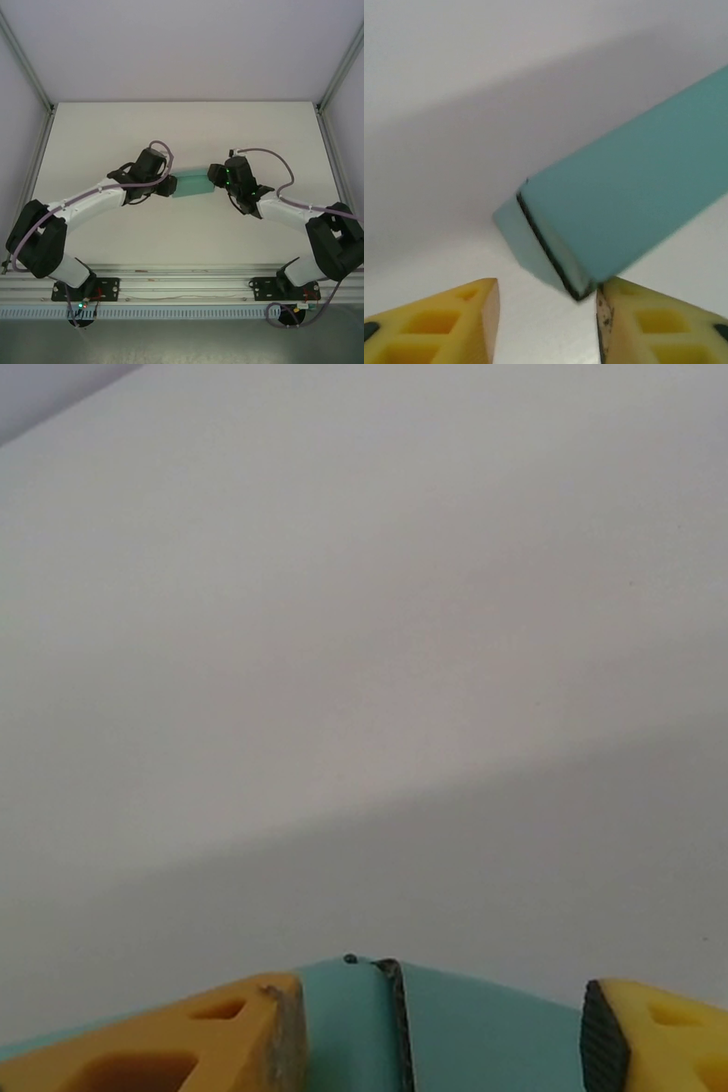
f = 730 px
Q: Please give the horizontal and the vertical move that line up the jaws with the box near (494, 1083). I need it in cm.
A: right by 1.2 centimetres and down by 8.3 centimetres
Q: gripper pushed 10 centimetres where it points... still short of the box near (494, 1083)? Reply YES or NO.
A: NO
